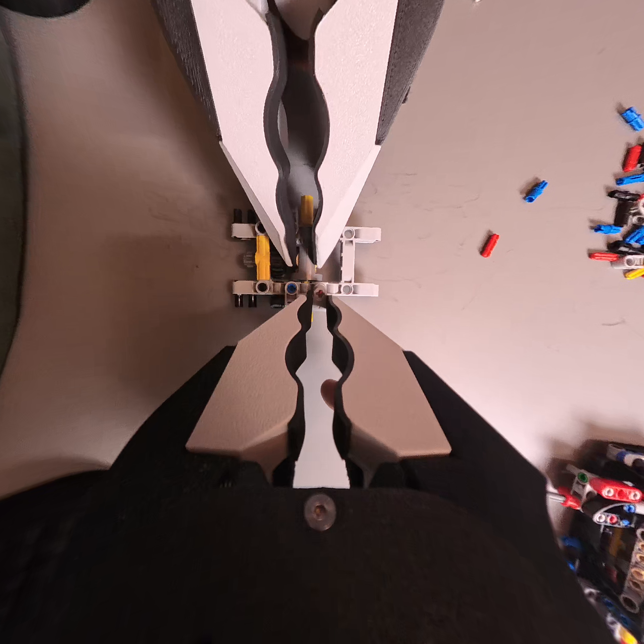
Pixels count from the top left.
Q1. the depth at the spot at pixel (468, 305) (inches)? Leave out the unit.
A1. 7.0

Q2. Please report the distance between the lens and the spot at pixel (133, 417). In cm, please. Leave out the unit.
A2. 17.6

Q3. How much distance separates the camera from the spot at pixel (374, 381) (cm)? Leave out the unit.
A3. 8.2

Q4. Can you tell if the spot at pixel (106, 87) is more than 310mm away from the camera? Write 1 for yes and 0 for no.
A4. 0

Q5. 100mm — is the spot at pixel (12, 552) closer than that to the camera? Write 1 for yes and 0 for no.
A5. 0

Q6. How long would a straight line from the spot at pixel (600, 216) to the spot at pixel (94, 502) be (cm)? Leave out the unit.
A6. 36.2

